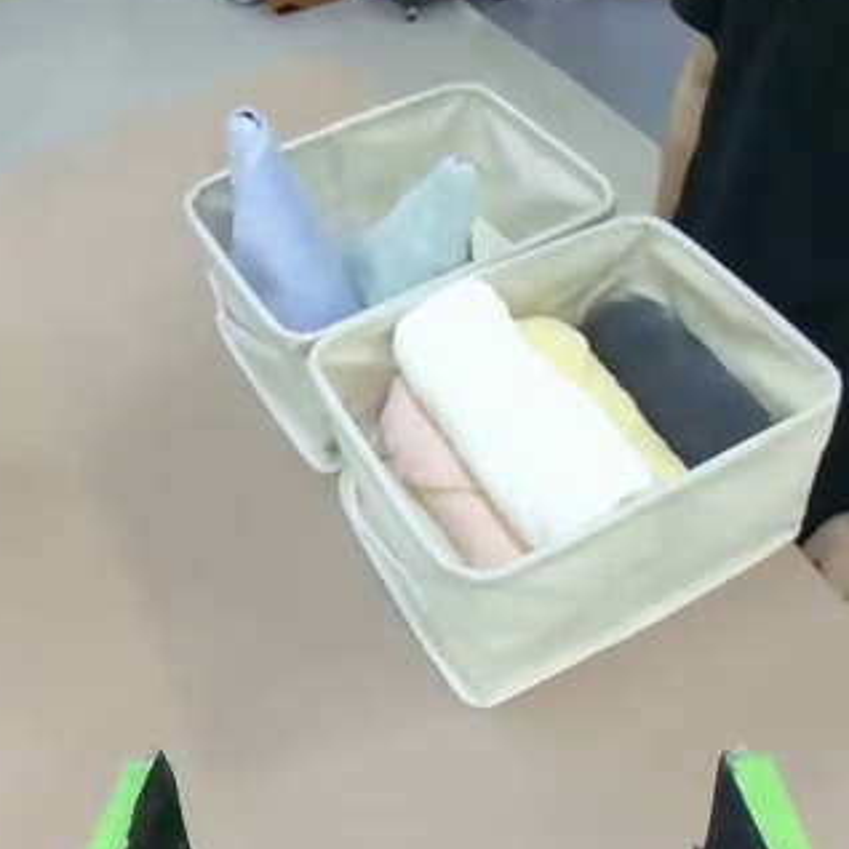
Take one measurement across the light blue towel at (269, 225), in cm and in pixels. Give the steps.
Physical size: about 6.7 cm
Edges: (234, 244), (311, 203)
Apparent size = sqrt((311 - 234)^2 + (244 - 203)^2) = 87 px
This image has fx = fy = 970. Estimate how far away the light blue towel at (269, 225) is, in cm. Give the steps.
Distance from the camera = focal length * physical size / apparent size = 970 * 6.7 / 87 = 74.7 cm
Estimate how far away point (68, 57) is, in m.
2.974
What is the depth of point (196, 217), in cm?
70.6
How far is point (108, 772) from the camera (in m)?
0.604
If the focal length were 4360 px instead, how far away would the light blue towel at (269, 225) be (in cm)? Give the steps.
Distance from the camera = focal length * physical size / apparent size = 4360 * 6.7 / 87 = 335.8 cm
